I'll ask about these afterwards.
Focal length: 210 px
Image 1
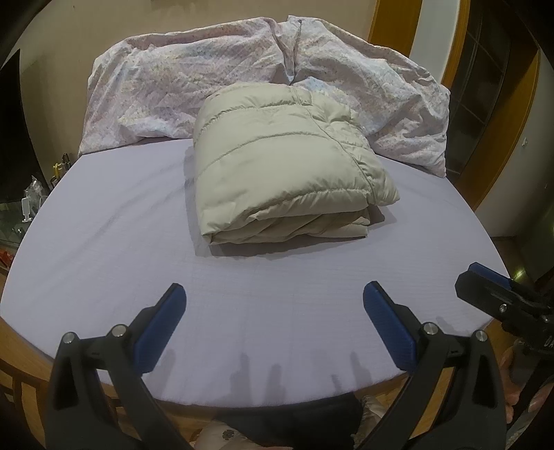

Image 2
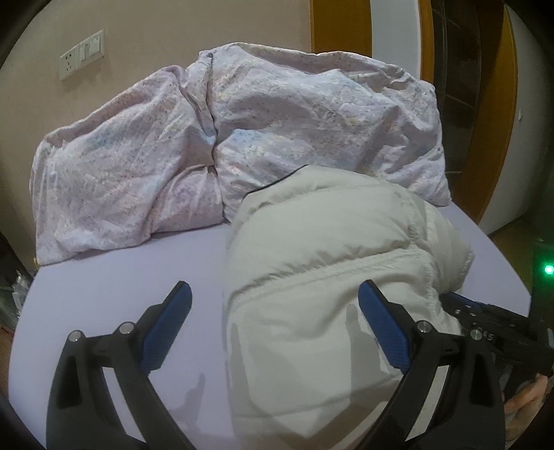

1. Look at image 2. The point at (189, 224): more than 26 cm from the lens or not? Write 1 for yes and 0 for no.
1
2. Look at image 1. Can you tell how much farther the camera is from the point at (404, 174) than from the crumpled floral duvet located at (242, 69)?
9.7 cm
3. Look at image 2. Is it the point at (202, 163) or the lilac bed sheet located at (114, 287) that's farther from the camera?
The point at (202, 163)
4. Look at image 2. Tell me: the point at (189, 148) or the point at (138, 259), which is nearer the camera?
The point at (138, 259)
